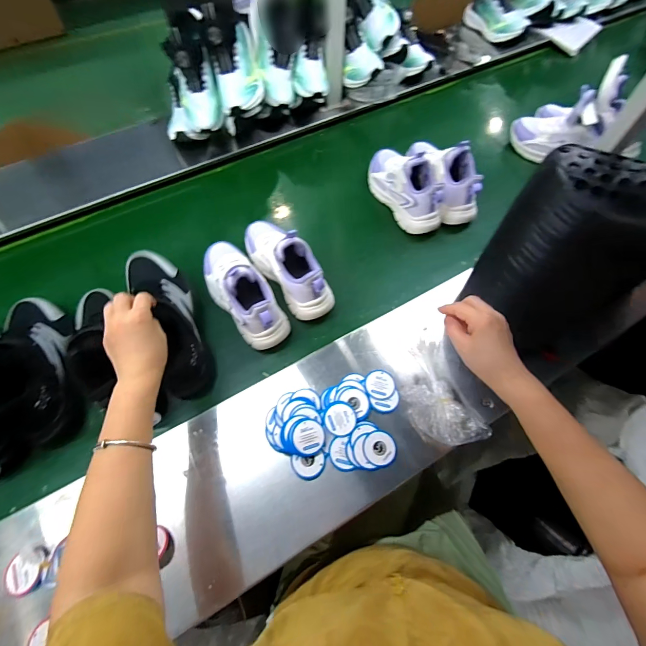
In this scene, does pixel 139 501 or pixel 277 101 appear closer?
pixel 139 501

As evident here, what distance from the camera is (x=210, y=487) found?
21.16 inches

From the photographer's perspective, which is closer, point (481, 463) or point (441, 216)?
point (441, 216)

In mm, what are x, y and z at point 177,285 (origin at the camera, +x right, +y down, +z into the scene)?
(-249, -64, 559)

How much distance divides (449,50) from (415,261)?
74.4cm

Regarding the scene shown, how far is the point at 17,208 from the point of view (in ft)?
5.713

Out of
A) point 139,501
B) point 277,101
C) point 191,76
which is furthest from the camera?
point 277,101

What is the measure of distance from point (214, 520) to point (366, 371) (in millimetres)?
342

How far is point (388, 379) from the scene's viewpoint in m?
0.519

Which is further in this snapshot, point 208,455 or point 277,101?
point 277,101

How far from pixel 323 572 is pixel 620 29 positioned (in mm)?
1828

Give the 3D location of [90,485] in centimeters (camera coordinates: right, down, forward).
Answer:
(-23.4, 16.3, 32.8)

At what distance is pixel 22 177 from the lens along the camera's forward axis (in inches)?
66.19

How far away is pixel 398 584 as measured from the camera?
0.345 metres

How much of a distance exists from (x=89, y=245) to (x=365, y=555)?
78.6 centimetres

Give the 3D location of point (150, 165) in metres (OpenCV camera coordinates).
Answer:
(-1.136, -1.038, 2.146)

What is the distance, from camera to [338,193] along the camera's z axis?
752 millimetres

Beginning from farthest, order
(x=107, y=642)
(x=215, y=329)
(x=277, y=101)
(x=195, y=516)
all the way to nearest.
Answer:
1. (x=277, y=101)
2. (x=215, y=329)
3. (x=195, y=516)
4. (x=107, y=642)

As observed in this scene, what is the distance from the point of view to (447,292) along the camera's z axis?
58.9cm

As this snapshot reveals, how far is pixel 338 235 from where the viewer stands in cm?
71.6

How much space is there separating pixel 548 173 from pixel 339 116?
2.181ft

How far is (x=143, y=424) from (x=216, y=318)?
0.271 meters

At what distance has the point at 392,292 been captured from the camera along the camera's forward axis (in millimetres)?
648
